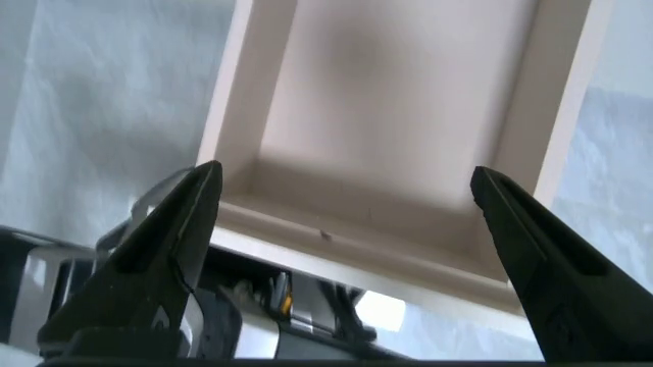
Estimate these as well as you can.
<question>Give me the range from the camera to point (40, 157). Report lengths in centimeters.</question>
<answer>98.3 cm</answer>
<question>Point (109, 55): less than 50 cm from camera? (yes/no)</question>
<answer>no</answer>
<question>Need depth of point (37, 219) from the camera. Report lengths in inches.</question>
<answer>39.1 in</answer>
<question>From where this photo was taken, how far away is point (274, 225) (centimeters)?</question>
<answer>35.8 cm</answer>
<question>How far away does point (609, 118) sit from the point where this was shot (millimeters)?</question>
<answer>759 mm</answer>
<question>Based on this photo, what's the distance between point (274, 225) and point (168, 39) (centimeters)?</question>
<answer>80.7 cm</answer>
